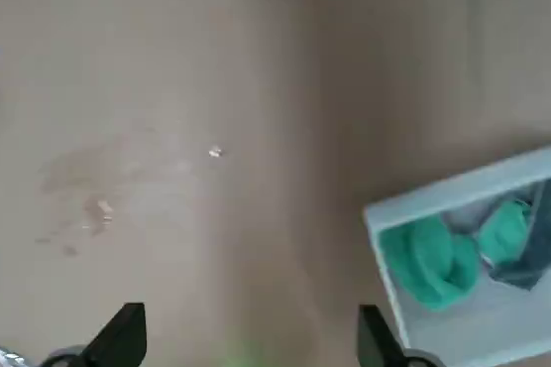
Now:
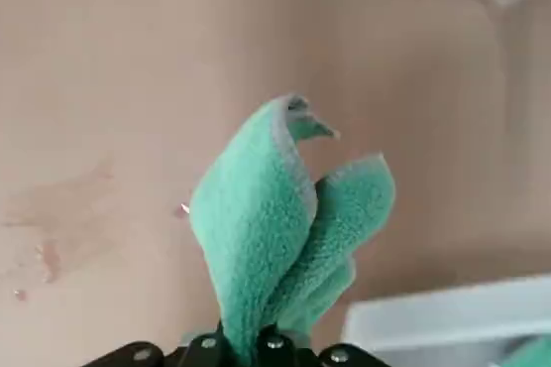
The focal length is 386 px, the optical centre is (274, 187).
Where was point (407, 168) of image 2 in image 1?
[400, 93]
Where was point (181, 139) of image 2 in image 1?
[216, 89]
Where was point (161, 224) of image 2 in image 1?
[202, 165]
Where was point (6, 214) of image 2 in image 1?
[50, 177]
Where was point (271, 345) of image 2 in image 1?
on the gripper
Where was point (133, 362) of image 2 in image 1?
on the gripper
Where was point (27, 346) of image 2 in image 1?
[79, 296]
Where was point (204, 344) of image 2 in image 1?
on the gripper
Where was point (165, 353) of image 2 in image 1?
[212, 276]
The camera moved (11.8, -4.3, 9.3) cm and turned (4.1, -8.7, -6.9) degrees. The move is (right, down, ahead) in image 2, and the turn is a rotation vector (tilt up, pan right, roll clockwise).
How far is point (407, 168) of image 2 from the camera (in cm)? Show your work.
In image 1: (400, 93)
Lens distortion: small
Corrected for the turn = (400, 93) rotated by (-4.1, 8.7, 6.9) degrees = (476, 137)
Disparity in x = 476 - 407 = 69 px
Pixels from centre = 476 - 274 = 202 px
Depth = (focal length · move right - pixels from centre · move ahead) / disparity = (386 · 11.8 - 202 · 9.3) / 69 = (4554.8 - 1878.6) / 69 = 2676.2 / 69 = 38.8 cm
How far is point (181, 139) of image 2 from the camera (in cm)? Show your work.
In image 1: (216, 89)
Lens distortion: small
Corrected for the turn = (216, 89) rotated by (-4.1, 8.7, 6.9) degrees = (286, 116)
Disparity in x = 286 - 181 = 105 px
Pixels from centre = 286 - 274 = 12 px
Depth = (focal length · move right - pixels from centre · move ahead) / disparity = (386 · 11.8 - 12 · 9.3) / 105 = (4554.8 - 111.6) / 105 = 4443.2 / 105 = 42.3 cm
